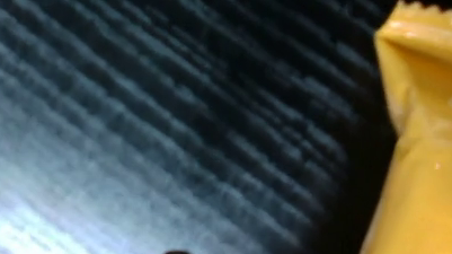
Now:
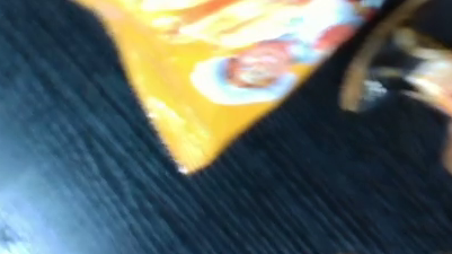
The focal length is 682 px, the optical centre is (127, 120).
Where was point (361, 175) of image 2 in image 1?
out of view
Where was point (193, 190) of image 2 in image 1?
out of view
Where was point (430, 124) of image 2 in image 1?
out of view
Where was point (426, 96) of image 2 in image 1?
out of view
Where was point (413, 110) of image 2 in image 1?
out of view
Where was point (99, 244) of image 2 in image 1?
out of view
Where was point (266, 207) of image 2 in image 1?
out of view
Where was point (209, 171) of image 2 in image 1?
out of view
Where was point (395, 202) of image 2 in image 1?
out of view
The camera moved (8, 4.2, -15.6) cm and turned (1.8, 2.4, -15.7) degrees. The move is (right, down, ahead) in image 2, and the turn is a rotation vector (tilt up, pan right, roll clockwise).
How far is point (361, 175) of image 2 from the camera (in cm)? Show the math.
Match in image 1: out of view, so can't triangulate
Depth ≈ 29.1 cm
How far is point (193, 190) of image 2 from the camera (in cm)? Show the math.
Match in image 1: out of view, so can't triangulate
Depth ≈ 30.6 cm
